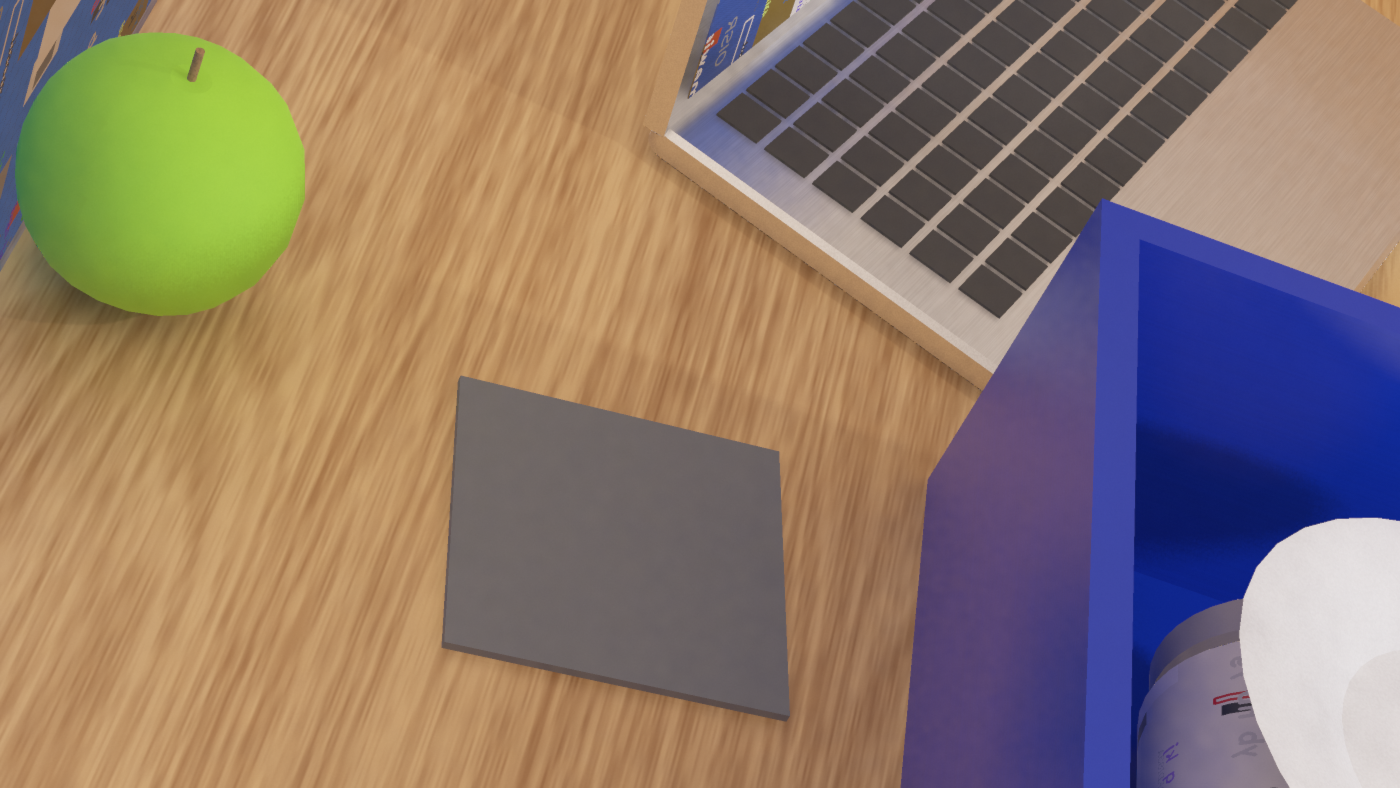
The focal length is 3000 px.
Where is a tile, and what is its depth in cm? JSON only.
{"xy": [616, 550], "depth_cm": 82.4}
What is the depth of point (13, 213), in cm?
143.8
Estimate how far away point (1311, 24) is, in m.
1.108
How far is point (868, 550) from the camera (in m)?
0.862
